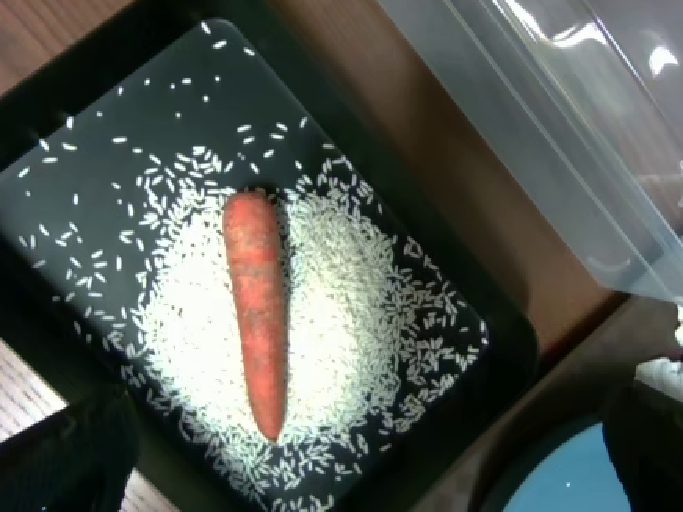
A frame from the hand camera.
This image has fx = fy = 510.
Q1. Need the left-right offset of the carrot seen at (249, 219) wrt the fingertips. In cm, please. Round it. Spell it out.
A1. Six centimetres to the left

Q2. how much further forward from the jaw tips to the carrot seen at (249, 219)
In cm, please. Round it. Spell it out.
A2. Sixteen centimetres

